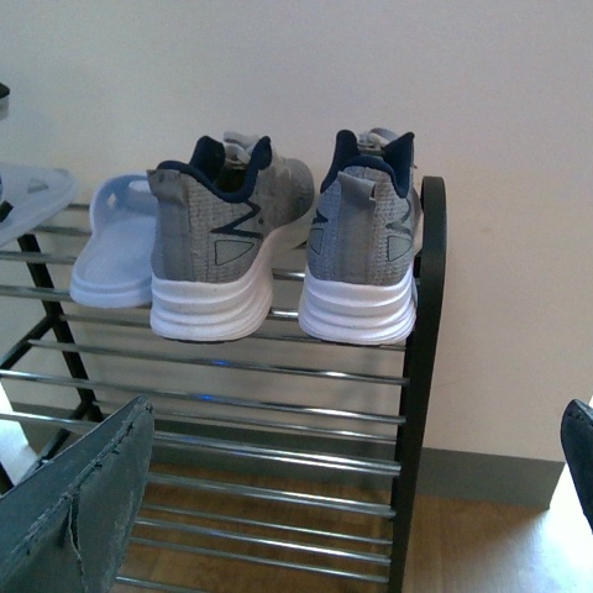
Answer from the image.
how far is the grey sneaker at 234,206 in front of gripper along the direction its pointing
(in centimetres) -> Around 22.9 cm forward.
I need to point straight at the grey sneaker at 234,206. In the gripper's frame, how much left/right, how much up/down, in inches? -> It's 2.5 in to the left and 1.4 in down.
